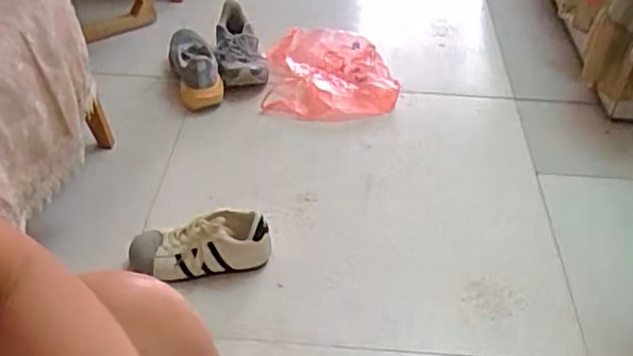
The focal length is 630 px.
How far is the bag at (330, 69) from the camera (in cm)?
154.2
